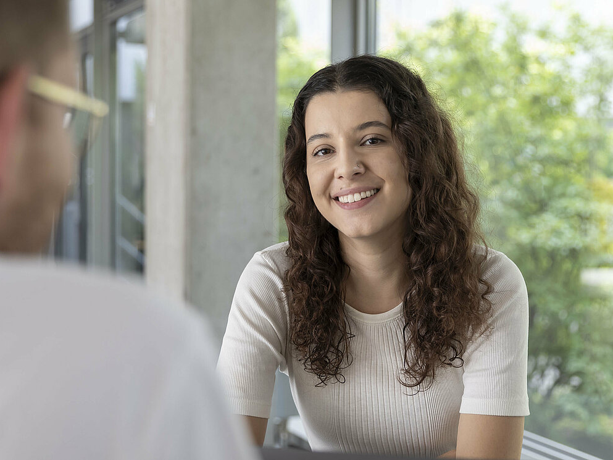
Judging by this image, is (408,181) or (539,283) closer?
(408,181)

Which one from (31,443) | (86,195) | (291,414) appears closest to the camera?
(31,443)

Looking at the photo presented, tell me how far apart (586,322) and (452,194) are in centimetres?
132

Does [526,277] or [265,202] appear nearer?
[526,277]

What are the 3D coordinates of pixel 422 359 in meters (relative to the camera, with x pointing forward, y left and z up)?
(1.65, -0.28, -0.31)

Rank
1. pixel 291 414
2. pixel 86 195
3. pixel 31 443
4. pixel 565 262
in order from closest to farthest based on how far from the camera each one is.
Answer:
pixel 31 443 → pixel 565 262 → pixel 291 414 → pixel 86 195

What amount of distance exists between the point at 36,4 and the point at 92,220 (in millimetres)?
5510

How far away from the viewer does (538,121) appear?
301cm

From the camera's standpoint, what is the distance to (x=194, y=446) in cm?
44

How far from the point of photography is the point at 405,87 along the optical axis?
178 cm

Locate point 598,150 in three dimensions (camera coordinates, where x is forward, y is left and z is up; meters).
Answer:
(2.76, -1.15, 0.31)

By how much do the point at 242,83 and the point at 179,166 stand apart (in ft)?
1.79

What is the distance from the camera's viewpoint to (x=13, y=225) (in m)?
0.55

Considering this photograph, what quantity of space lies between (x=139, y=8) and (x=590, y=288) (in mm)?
3683

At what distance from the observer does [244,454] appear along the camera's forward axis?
0.48 metres

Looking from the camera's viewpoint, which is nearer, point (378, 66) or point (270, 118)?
point (378, 66)

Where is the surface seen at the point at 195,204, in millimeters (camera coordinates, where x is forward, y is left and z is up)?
(3481, 563, 128)

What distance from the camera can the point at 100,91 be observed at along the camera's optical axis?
5382 millimetres

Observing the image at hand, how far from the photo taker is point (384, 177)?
1.75 m

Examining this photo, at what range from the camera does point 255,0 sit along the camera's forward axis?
360cm

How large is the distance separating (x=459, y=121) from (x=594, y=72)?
1061mm

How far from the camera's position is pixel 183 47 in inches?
137

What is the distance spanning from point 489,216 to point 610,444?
101 centimetres
